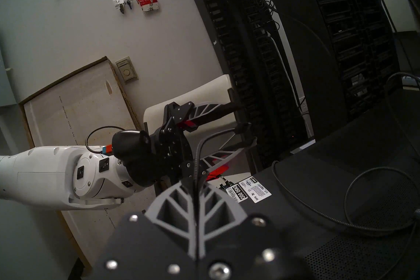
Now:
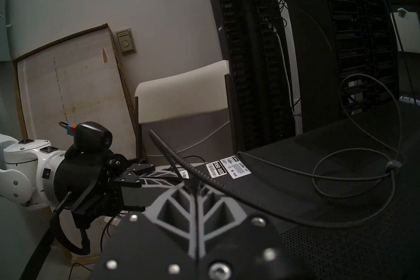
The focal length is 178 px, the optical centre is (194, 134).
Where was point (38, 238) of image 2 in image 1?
[67, 271]
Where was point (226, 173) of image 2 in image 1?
[247, 197]
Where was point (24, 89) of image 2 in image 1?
[34, 129]
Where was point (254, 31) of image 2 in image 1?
[248, 39]
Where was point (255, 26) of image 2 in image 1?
[248, 35]
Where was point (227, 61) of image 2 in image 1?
[227, 75]
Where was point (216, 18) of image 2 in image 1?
[209, 34]
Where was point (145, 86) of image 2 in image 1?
[152, 111]
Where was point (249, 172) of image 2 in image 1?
[270, 194]
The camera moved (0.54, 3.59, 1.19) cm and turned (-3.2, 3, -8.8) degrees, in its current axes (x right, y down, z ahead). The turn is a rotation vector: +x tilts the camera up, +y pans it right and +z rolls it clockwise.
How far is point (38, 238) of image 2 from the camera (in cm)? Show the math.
In image 1: (67, 271)
Lens distortion: too large to triangulate
Depth by eye ~ 93.2 cm
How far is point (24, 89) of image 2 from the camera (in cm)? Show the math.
In image 1: (34, 129)
Lens distortion: too large to triangulate
Depth by eye ~ 83.1 cm
